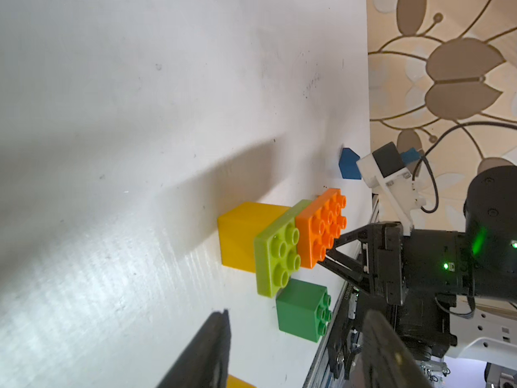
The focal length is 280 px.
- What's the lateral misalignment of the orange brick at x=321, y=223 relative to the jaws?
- Right 15mm
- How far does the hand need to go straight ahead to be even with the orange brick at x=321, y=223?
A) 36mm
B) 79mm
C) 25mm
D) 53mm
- B
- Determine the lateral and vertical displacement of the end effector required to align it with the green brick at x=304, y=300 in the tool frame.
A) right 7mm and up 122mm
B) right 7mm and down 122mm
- B
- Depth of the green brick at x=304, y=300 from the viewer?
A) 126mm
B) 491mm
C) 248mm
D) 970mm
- C
